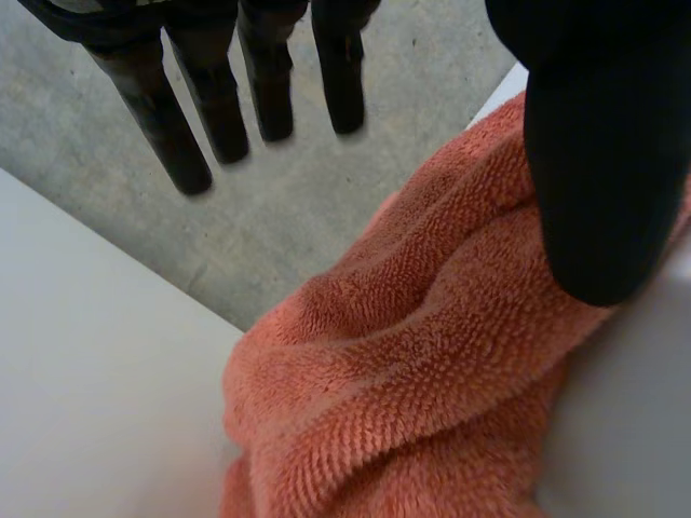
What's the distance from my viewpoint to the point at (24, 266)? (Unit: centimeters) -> 32.5 cm.
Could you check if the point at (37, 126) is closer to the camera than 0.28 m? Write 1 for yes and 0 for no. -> 0
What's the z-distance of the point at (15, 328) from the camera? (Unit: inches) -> 10.5 in.
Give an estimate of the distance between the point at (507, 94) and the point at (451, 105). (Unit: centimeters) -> 6.6 cm.
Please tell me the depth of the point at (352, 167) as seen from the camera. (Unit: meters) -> 0.455 m.
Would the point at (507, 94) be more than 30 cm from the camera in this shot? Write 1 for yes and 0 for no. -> 1
